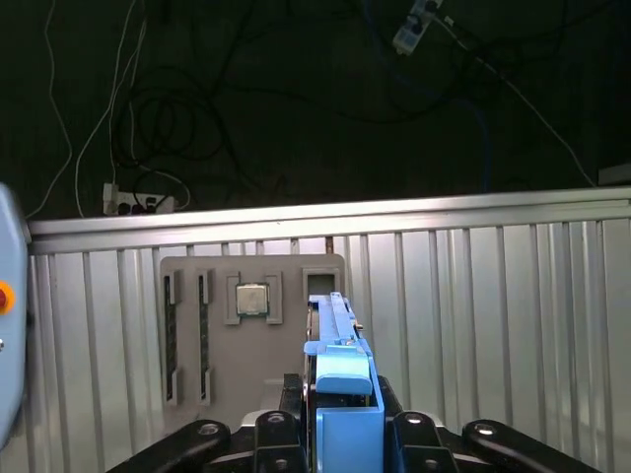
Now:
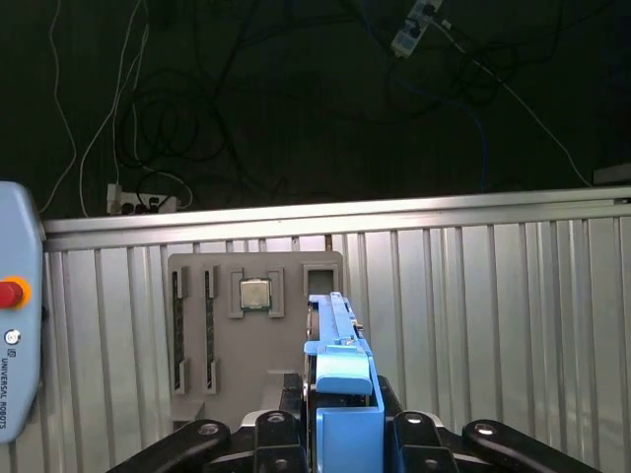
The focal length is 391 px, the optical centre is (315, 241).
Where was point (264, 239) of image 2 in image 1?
[262, 242]
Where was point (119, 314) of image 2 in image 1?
[109, 321]
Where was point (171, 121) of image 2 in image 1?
[168, 120]
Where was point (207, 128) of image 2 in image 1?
[205, 127]
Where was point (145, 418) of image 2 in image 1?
[136, 430]
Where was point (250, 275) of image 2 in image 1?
[247, 279]
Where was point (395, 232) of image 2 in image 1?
[400, 233]
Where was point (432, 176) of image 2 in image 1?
[434, 176]
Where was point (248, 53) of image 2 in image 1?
[247, 50]
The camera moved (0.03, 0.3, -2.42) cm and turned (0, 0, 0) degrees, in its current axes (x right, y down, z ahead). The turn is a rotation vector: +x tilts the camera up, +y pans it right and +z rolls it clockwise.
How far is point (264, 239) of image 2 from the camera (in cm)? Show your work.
Match in image 1: (262, 242)
Lens distortion: small
Corrected for the turn = (262, 242) rotated by (0, 0, 0) degrees = (262, 242)
Parallax in y = 242 - 239 = 3 px, too small to triangulate
Depth by eye: about 47.4 cm
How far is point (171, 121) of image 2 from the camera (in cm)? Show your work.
Match in image 1: (168, 120)
Lens distortion: small
Corrected for the turn = (168, 120) rotated by (0, 0, 0) degrees = (168, 120)
Parallax in x = 168 - 171 = -3 px, too small to triangulate
Depth by eye: about 129.1 cm
